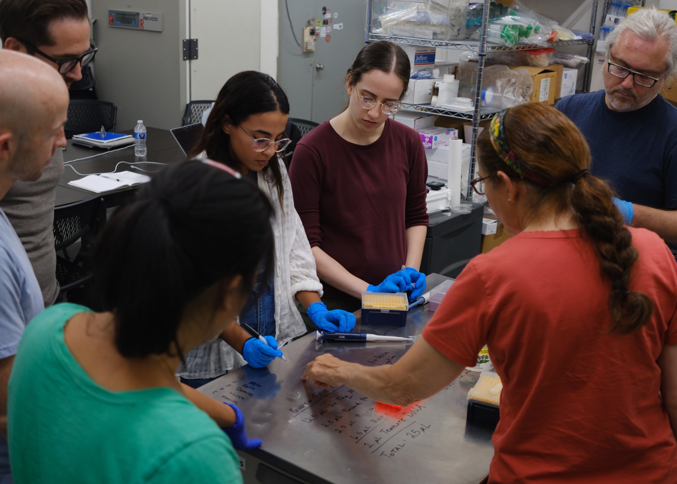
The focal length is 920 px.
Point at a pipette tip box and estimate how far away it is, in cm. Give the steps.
Position in the image: (485, 399)
Edge pixels: (480, 421), (490, 371)
Span in the image = √((490 - 480)² + (421 - 371)²) = 51 px
Real span ≈ 11.7 cm
Depth = focal length · real span / span in the image = 920 · 11.7 / 51 = 211.1 cm
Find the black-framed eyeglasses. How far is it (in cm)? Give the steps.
Position in the image: (65, 62)
Edge pixels: (21, 43), (92, 59)
Span in the image = √((92 - 21)² + (59 - 43)²) = 73 px
Real span ≈ 18.5 cm
Depth = focal length · real span / span in the image = 920 · 18.5 / 73 = 233.2 cm
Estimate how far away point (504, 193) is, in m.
1.889
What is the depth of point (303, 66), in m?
5.264
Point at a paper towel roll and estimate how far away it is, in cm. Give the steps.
Position in the image: (455, 171)
Edge pixels: (455, 206), (456, 139)
Span in the image = √((456 - 455)² + (206 - 139)²) = 67 px
Real span ≈ 25.3 cm
Depth = focal length · real span / span in the image = 920 · 25.3 / 67 = 347.4 cm
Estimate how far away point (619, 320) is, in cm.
178.2
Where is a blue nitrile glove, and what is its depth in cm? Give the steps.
Position in the image: (330, 318)
Edge pixels: (306, 311), (354, 325)
Span in the image = √((354 - 306)² + (325 - 311)²) = 50 px
Real span ≈ 13.2 cm
Depth = focal length · real span / span in the image = 920 · 13.2 / 50 = 242.9 cm
